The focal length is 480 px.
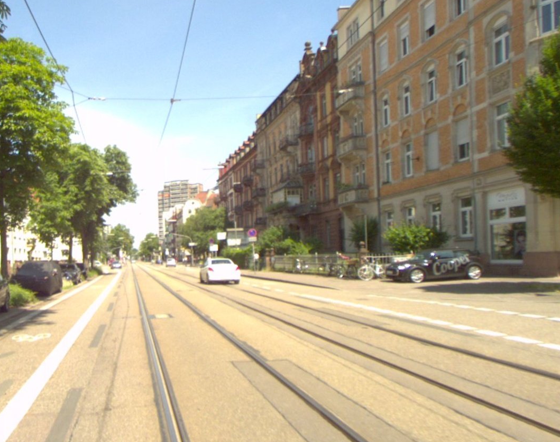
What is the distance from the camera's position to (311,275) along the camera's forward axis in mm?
31236

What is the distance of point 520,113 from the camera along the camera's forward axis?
763 inches

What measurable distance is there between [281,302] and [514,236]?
16.7m

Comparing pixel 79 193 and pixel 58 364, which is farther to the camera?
pixel 79 193

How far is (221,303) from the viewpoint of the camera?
15.7 metres

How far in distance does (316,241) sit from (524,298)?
23.3 meters

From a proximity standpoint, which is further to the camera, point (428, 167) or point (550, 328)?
point (428, 167)

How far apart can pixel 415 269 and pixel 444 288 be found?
99.4 inches

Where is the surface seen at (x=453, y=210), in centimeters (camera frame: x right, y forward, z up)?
(850, 3030, 39)

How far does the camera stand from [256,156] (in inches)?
2728

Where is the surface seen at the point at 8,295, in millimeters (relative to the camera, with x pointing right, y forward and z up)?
(-8480, 13401, -2310)

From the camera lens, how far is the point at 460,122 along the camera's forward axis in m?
30.2

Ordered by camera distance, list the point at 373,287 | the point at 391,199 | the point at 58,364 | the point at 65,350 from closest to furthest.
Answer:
the point at 58,364, the point at 65,350, the point at 373,287, the point at 391,199

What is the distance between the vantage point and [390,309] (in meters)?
14.3

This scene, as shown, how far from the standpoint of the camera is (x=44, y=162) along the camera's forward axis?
16372 millimetres

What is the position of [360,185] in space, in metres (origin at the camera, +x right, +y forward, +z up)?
(5.01, 38.58, 2.46)

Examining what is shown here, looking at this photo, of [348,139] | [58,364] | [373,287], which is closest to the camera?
[58,364]

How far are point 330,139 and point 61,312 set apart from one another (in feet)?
113

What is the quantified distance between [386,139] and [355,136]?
2441 mm

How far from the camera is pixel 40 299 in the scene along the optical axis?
19342 mm

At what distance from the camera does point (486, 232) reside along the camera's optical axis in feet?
91.5

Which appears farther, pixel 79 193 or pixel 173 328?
pixel 79 193

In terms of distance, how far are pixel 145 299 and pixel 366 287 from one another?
9.81 metres
